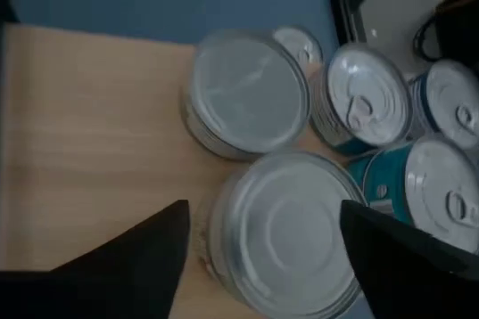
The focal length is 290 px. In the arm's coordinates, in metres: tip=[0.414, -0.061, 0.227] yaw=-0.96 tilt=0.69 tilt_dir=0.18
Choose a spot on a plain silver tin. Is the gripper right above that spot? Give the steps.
Plain silver tin: at (284, 233)
Going straight down, the gripper lands at: (237, 216)
Error right in the image: about 0.021 m
Error up in the image: about -0.008 m
Image right, in the arm's axes = (cos(yaw), sin(yaw)) = (cos(-0.96), sin(-0.96)) = (0.574, -0.819)
Image up, in the arm's axes = (-sin(yaw), cos(yaw)) = (0.819, 0.574)
Move = error right * image right + error up * image up = 0.021 * (0.574, -0.819) + (-0.008) * (0.819, 0.574) = (0.006, -0.022) m
Goal = tip + move = (0.414, -0.061) + (0.006, -0.022) = (0.420, -0.083) m
Distance to move = sqrt(0.006^2 + (-0.022)^2) = 0.023 m
Lined up (within 0.02 m)? 0.023 >= 0.02, so no
